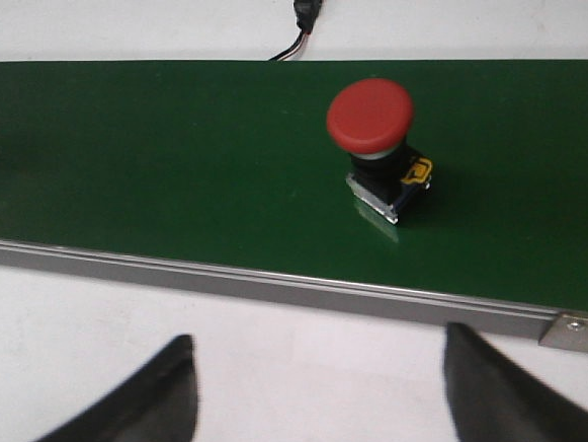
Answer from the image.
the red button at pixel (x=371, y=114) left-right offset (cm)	1.9 right
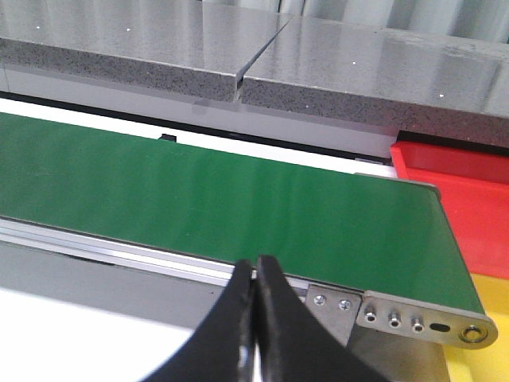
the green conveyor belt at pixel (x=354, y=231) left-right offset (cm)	7.3 right
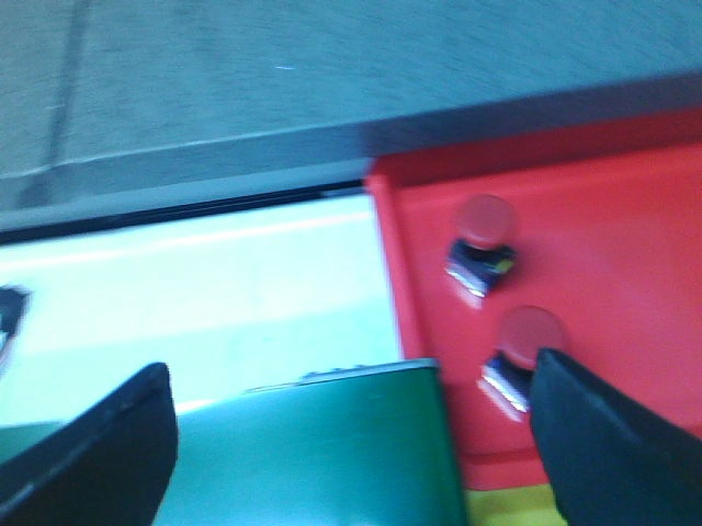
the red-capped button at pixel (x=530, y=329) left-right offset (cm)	9.7 right
